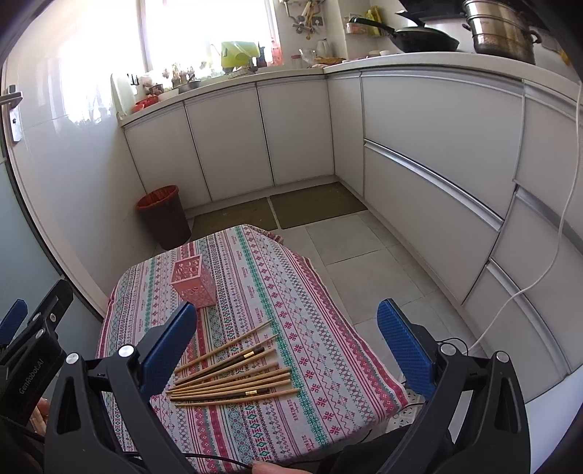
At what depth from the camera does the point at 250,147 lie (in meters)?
1.200

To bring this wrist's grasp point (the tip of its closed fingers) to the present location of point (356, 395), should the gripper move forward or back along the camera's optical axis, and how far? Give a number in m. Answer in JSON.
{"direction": "forward", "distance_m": 0.165}

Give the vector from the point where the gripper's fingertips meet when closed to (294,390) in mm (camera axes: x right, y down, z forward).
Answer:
(10, 214, 190)

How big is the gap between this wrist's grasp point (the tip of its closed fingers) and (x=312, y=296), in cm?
36.3

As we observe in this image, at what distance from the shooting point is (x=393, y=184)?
2.665 ft

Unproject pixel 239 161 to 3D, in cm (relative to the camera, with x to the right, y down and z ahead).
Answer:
(-28.3, -46.4, 123.3)

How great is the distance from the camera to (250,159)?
4.071ft

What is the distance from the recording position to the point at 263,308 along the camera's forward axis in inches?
18.60

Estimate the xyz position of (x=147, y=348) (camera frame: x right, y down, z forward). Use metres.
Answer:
(-0.056, 0.043, 0.070)

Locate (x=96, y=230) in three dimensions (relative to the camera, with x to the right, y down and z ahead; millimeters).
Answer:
(-772, -42, 658)

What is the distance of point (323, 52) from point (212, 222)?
145.6cm

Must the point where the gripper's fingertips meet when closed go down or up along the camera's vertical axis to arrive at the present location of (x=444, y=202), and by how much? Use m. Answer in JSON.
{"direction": "up", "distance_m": 0.154}

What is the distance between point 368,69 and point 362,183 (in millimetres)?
583

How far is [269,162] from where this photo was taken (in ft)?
4.204

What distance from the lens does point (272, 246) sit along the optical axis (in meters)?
0.638

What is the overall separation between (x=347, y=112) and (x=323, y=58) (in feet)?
1.812

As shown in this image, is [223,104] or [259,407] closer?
[259,407]

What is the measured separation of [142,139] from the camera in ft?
3.248

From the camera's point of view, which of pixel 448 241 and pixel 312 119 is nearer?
pixel 448 241

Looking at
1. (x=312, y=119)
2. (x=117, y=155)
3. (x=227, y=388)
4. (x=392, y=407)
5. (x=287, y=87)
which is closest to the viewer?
(x=392, y=407)

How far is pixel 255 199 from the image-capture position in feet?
4.679

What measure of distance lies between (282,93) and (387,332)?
1279 millimetres

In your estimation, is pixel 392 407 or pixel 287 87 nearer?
pixel 392 407

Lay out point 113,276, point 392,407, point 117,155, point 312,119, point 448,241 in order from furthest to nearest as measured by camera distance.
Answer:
point 312,119
point 117,155
point 113,276
point 448,241
point 392,407

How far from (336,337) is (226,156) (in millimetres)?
1137

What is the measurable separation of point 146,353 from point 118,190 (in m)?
1.165

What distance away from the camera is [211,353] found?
1.278 feet
